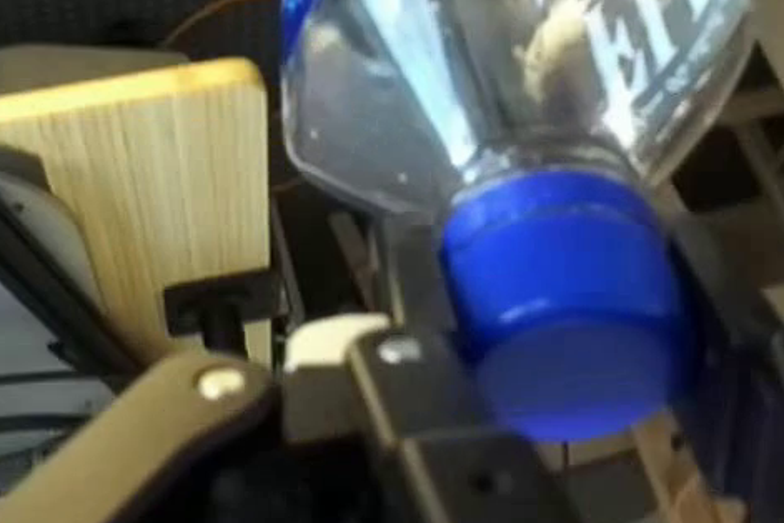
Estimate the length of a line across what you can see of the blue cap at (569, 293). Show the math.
Real size ≈ 3.5 cm
Opposite edges: (539, 171), (605, 435)
Apparent size = √((605 − 539)² + (435 − 171)²) = 272 px
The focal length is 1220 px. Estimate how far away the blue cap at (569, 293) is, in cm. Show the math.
Depth = focal length × real size / apparent size = 1220 × 3.5 / 272 = 15.7 cm
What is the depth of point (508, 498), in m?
0.10
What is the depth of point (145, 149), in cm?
71.6
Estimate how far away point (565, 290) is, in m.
0.14
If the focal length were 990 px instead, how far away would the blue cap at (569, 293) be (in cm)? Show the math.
Depth = focal length × real size / apparent size = 990 × 3.5 / 272 = 12.7 cm
